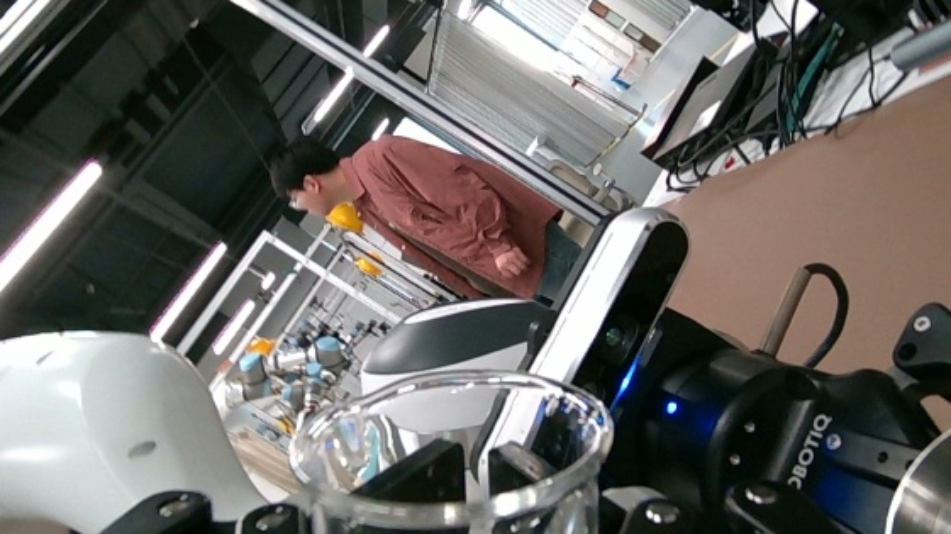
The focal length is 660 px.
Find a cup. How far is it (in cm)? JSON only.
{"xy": [450, 480], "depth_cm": 13.4}
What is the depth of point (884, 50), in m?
0.728
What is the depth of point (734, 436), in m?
0.184
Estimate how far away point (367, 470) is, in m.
0.125
